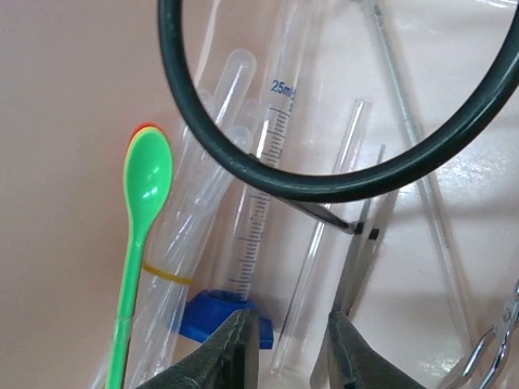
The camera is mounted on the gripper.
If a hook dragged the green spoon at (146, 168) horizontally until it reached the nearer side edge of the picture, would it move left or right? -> left
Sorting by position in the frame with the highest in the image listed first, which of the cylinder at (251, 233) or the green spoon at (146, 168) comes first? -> the green spoon
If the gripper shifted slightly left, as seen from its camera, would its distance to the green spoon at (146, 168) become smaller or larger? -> smaller
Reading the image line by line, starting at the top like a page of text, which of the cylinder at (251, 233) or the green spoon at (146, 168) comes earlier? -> the green spoon
